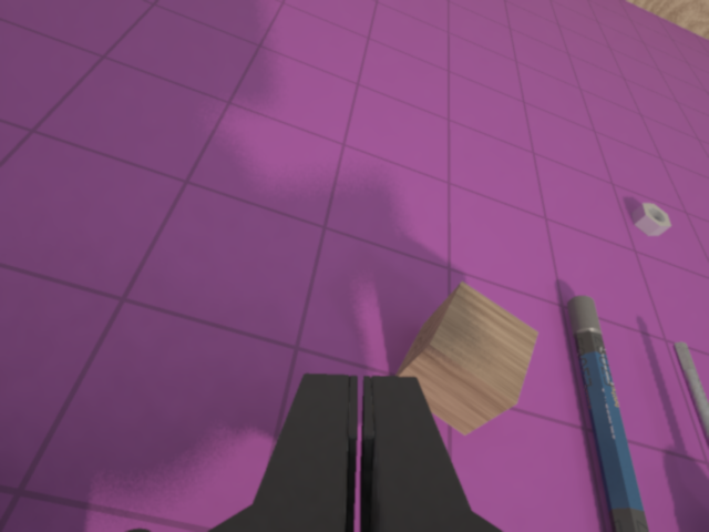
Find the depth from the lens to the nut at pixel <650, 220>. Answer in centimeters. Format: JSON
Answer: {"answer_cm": 20.2}
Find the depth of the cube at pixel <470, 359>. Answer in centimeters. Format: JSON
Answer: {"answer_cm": 10.6}
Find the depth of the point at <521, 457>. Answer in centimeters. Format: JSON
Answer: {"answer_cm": 12.2}
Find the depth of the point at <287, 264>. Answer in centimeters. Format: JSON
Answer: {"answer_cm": 13.4}
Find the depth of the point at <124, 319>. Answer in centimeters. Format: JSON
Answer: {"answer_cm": 10.9}
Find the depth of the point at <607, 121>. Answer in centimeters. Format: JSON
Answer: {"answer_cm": 26.3}
